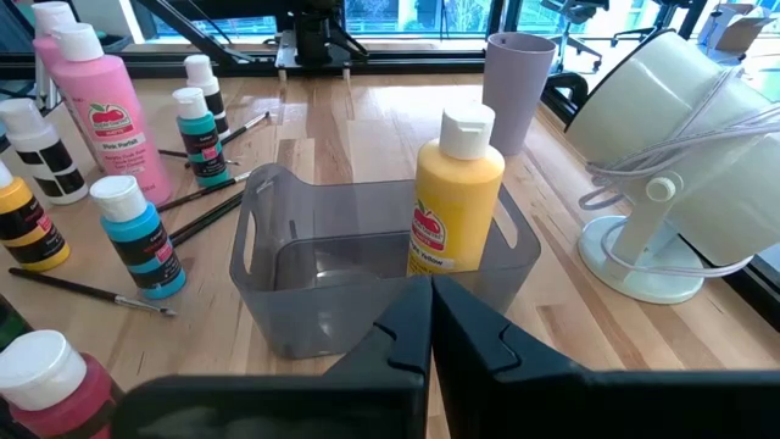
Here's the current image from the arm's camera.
Input: So how far is the yellow bottle at (458, 162) from the wide pink bottle at (90, 74)?
Output: 305 millimetres
Input: Which one is less deep in the scene, the wide pink bottle at (90, 74) or the paint bottle at (131, 223)?
Output: the paint bottle
